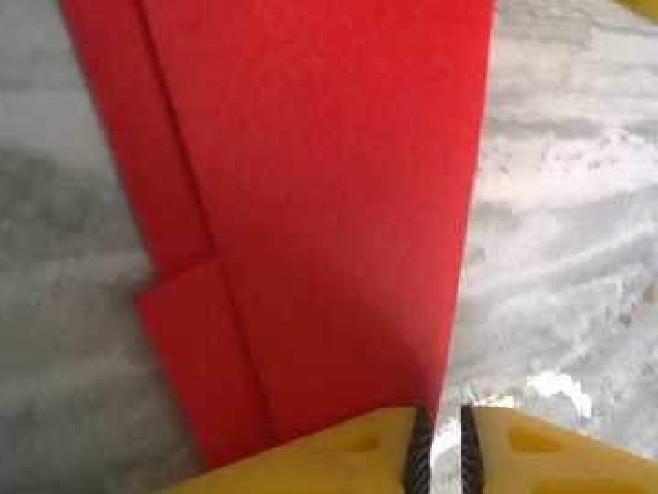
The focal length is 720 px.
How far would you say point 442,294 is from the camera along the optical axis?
9.5 centimetres

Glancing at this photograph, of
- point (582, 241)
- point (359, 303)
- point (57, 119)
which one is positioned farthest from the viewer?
point (582, 241)

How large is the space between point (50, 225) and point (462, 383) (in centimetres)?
6.2

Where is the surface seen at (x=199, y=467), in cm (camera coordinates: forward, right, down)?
(8.3, -1.4, 2.4)

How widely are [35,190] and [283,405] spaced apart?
36 mm

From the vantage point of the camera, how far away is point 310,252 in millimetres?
81

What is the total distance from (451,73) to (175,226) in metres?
0.038

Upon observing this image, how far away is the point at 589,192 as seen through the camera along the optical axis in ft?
0.363

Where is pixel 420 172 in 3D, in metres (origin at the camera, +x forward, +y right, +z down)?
(0.087, 0.011, -0.009)

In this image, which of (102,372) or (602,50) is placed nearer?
(102,372)

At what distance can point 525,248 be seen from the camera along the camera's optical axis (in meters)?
0.105

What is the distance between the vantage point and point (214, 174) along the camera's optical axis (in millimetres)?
72

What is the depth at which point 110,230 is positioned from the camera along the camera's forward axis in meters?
0.070

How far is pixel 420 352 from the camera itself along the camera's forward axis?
0.311ft

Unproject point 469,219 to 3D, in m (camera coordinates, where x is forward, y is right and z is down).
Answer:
(0.097, 0.019, -0.004)

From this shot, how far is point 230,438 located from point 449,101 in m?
0.046

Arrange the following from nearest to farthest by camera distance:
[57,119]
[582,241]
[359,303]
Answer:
[57,119]
[359,303]
[582,241]

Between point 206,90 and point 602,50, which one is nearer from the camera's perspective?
point 206,90

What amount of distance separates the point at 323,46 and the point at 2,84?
0.030m

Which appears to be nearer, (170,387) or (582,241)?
(170,387)

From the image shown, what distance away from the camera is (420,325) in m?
0.094

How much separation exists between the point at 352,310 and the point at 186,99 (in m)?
0.032

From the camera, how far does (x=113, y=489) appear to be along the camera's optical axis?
7.8 cm
